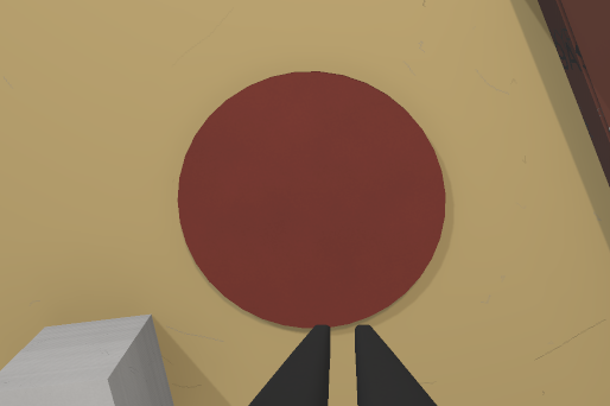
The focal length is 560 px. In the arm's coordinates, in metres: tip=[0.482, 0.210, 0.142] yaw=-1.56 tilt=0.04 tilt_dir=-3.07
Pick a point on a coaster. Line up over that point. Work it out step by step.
Coaster: pixel (311, 200)
Where the gripper would land: (342, 228)
Error right in the image ≈ -0.012 m
Error up in the image ≈ 0.011 m
Image right, in the arm's axes = (cos(yaw), sin(yaw)) = (cos(-1.56), sin(-1.56)) = (0.011, -1.000)
Image up, in the arm's axes = (-sin(yaw), cos(yaw)) = (1.000, 0.011)
Move = error right × image right + error up × image up = -0.012 × (0.011, -1.000) + 0.011 × (1.000, 0.011) = (0.011, 0.012) m
Target = tip + move = (0.482, 0.210) + (0.011, 0.012) = (0.493, 0.222) m
Length of the move = √(0.011² + 0.012²) = 0.016 m
Lined up before the move (within 0.02 m)? 0.016 < 0.02, so yes
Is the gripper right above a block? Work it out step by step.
Block: pixel (86, 367)
Where the gripper would land: (342, 228)
Error right in the image ≈ -0.085 m
Error up in the image ≈ -0.038 m
Image right, in the arm's axes = (cos(yaw), sin(yaw)) = (cos(-1.56), sin(-1.56)) = (0.011, -1.000)
Image up, in the arm's axes = (-sin(yaw), cos(yaw)) = (1.000, 0.011)
Move = error right × image right + error up × image up = -0.085 × (0.011, -1.000) + (-0.038) × (1.000, 0.011) = (-0.039, 0.085) m
Target = tip + move = (0.482, 0.210) + (-0.039, 0.085) = (0.443, 0.295) m
Length of the move = √((-0.039)² + 0.085²) = 0.094 m
Lined up (within 0.02 m)? 0.094 ≥ 0.02, so no
